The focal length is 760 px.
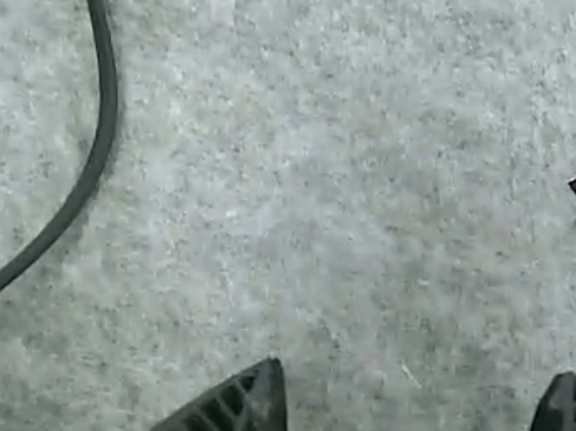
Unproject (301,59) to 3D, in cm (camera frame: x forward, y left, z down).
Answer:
(20.0, -0.4, -4.0)

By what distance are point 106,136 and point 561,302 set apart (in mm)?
121

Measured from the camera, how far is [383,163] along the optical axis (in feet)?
0.641

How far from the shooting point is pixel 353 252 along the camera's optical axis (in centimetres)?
18.4

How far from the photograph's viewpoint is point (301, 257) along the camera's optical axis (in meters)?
0.179

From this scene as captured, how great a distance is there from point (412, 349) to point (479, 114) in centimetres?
7.1

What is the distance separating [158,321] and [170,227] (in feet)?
0.072

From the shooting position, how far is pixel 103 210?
0.560 ft

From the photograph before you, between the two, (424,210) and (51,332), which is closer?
(51,332)

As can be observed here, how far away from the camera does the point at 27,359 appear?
0.155 m

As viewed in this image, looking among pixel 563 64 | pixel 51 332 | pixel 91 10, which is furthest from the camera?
pixel 563 64

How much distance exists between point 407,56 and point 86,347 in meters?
0.115

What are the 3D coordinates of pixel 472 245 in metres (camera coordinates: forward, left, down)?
(0.194, -0.047, 0.008)

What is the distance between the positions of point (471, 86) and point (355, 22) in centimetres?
3.7

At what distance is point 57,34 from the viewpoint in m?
0.184

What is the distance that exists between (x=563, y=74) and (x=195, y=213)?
12.1 cm

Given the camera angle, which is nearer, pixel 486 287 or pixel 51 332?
pixel 51 332

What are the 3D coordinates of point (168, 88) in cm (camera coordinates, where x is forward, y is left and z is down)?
(18.7, 2.8, -3.0)

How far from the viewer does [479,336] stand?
18.4 centimetres

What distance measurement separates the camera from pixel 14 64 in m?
0.178

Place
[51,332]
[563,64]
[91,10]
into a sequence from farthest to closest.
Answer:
[563,64] > [91,10] > [51,332]

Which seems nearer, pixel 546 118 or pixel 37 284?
pixel 37 284

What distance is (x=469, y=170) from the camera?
0.202 m
